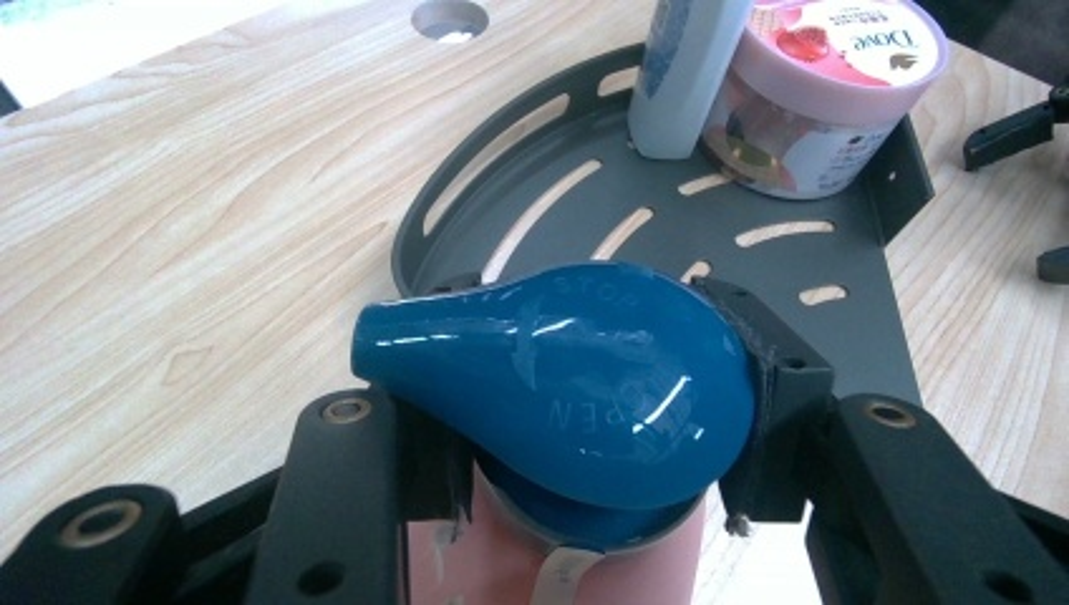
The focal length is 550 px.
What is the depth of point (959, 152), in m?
0.321
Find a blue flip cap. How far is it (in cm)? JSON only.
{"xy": [568, 366], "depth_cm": 7.3}
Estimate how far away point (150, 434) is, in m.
0.201
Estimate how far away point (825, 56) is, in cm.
23.6
